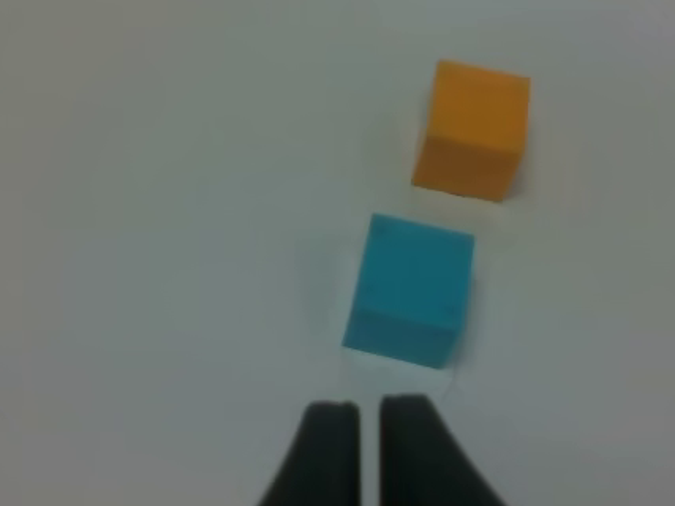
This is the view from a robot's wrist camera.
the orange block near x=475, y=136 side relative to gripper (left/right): right
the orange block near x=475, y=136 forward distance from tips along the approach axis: 26.6 cm
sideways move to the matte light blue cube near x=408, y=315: 2.7 cm to the right
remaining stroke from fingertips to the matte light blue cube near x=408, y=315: 20.3 cm
